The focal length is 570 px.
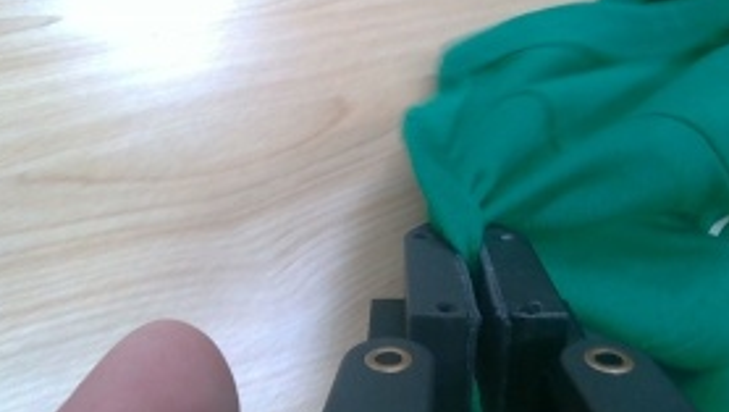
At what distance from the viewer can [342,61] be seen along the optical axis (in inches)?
8.16

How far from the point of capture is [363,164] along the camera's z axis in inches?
7.29

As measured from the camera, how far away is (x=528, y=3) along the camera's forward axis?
25.0cm

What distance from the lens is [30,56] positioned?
182 millimetres

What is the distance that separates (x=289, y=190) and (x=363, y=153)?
0.093 feet

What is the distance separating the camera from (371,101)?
200mm

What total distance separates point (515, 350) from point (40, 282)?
0.402 feet

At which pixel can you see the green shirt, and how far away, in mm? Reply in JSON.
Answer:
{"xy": [667, 169], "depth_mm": 158}

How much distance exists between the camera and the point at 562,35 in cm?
20.5

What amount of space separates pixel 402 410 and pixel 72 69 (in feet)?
0.54

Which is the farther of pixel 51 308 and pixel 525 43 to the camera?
pixel 525 43

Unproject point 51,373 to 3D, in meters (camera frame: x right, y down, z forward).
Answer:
(-0.072, 0.039, 0.135)

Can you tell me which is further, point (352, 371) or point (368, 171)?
point (368, 171)

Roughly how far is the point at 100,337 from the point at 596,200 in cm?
13.6

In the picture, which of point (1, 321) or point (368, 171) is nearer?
point (1, 321)

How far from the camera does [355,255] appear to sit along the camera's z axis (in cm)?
16.7

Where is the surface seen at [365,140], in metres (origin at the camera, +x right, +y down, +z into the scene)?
(0.001, -0.022, 0.191)

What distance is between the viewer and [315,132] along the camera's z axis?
0.19 m
